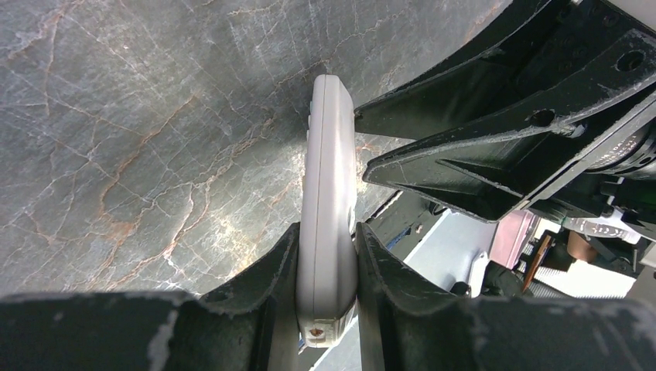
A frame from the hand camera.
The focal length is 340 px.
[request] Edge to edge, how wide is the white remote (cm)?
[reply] 2.0 cm.
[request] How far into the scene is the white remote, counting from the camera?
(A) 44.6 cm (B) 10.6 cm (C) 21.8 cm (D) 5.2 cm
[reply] (B)
